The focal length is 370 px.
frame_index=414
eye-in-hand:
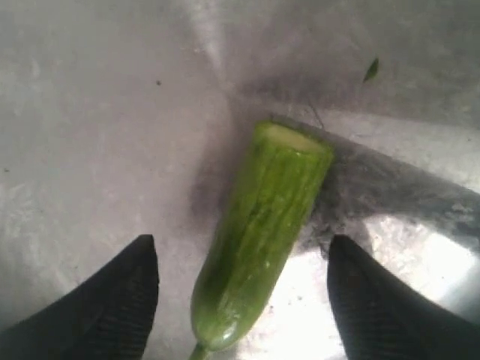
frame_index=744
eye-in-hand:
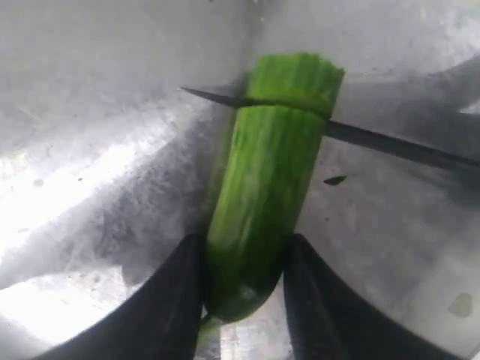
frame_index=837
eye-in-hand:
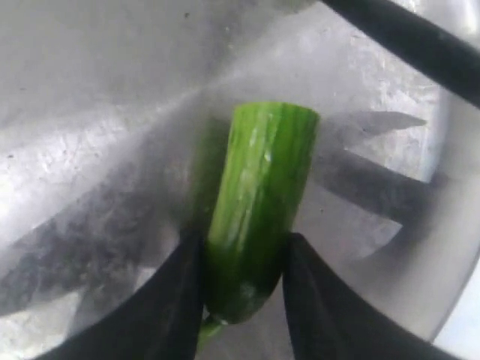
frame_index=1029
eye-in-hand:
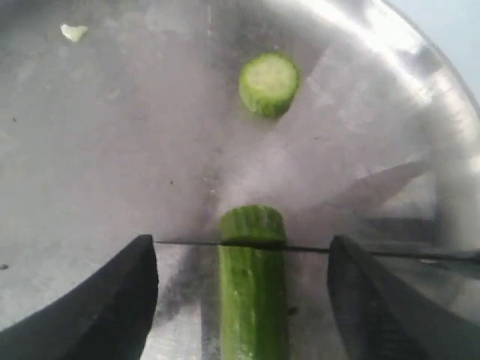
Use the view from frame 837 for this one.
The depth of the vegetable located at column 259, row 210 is 0.099 metres.
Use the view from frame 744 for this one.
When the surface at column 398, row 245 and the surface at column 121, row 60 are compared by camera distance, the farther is the surface at column 398, row 245.
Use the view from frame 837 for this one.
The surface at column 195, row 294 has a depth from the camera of 0.099 metres.
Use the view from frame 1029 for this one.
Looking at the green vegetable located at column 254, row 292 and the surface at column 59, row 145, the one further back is the surface at column 59, row 145.
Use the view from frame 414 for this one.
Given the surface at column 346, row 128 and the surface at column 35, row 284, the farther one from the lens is the surface at column 35, row 284.
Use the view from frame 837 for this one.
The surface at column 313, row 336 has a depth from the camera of 0.078 metres.
